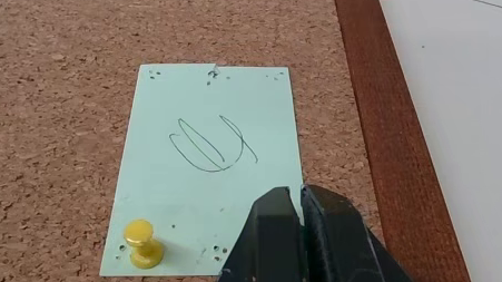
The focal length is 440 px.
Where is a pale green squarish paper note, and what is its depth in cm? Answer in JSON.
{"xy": [196, 195], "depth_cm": 11.6}
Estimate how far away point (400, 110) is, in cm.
13.8
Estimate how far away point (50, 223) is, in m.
0.109
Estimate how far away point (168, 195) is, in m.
0.116
